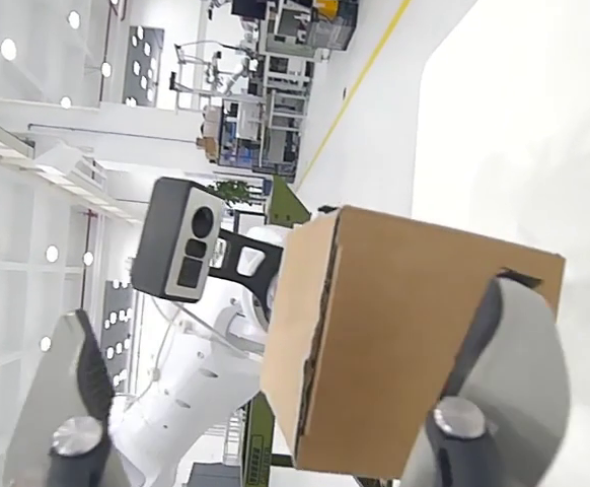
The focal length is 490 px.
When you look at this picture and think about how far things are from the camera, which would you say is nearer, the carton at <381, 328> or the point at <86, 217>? The carton at <381, 328>
